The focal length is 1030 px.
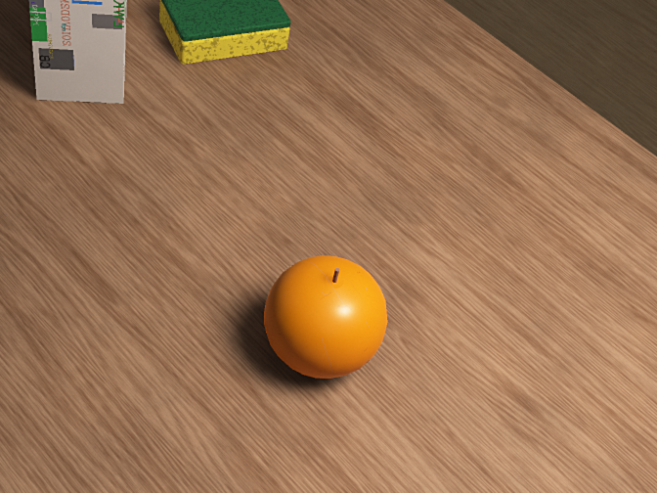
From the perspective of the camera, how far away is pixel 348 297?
57.2cm

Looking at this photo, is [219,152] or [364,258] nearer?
[364,258]

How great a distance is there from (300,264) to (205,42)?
254 millimetres

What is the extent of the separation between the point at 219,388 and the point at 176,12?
0.318m

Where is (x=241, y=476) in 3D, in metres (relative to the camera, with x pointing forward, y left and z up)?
(0.562, 0.047, -0.126)

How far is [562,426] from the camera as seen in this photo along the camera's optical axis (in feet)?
2.019

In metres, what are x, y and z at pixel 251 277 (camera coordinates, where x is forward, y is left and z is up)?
(0.655, 0.049, -0.020)

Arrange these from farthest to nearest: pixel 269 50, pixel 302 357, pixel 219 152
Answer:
1. pixel 269 50
2. pixel 219 152
3. pixel 302 357

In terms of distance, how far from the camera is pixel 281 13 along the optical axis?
0.795 m

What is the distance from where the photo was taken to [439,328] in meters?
0.651

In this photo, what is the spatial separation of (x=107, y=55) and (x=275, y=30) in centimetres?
14.3

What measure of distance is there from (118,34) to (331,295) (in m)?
0.254

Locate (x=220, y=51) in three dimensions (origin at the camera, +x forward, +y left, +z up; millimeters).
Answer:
(783, 82, 148)

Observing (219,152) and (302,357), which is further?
(219,152)

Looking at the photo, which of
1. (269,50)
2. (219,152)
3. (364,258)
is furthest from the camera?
(269,50)

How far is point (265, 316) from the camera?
0.592 meters

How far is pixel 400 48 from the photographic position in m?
0.835

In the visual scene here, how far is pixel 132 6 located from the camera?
81.8 cm

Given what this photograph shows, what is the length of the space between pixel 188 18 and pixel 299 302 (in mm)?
299

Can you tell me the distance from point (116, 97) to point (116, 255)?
0.466ft

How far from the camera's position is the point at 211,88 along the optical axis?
2.519ft

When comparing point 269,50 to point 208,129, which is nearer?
point 208,129

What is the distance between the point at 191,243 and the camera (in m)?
0.666
